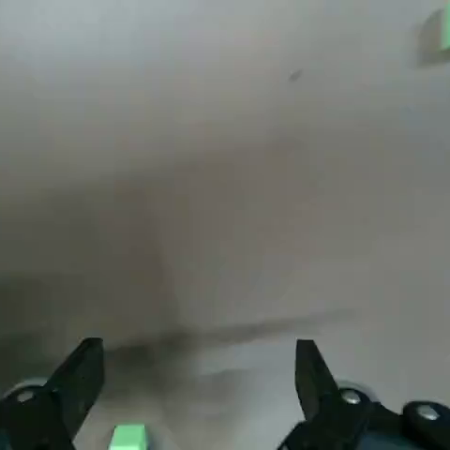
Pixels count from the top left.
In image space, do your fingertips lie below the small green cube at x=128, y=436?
no
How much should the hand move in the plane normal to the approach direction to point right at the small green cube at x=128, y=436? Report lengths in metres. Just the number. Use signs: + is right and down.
[-0.054, 0.096]
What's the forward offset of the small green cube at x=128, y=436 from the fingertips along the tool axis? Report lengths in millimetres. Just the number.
70
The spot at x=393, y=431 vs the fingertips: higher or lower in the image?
lower
